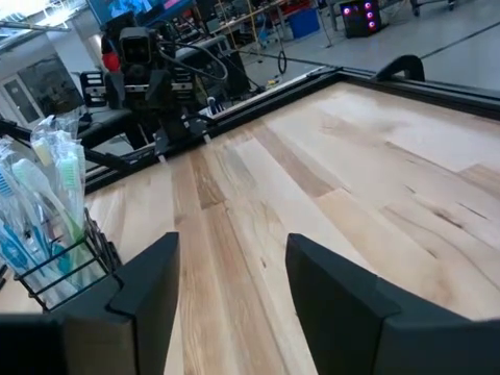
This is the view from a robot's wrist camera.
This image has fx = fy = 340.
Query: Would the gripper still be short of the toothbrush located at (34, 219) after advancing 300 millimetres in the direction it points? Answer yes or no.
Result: no
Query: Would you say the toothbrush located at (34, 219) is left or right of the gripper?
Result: left
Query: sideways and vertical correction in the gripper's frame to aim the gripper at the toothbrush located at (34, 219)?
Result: left: 160 millimetres, down: 76 millimetres
